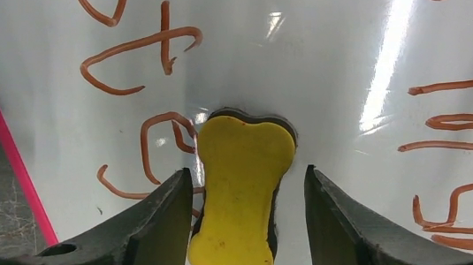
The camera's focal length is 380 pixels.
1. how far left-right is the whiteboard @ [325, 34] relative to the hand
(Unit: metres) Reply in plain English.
Lining my fingers up with the whiteboard @ [325, 34] takes a sideways move of 0.029 metres right.
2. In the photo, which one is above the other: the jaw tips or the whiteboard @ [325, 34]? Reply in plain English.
In the photo, the whiteboard @ [325, 34] is above the jaw tips.
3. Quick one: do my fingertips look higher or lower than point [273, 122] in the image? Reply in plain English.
In the image, the fingertips appear lower than point [273, 122].
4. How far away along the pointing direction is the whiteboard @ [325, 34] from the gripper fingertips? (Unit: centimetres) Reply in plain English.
Counting only the direction the gripper points, the whiteboard @ [325, 34] is ahead of the jaw tips by 3.8 centimetres.
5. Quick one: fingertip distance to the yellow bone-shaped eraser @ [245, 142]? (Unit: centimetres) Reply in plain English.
The yellow bone-shaped eraser @ [245, 142] lies roughly 1.9 centimetres from the fingertips.
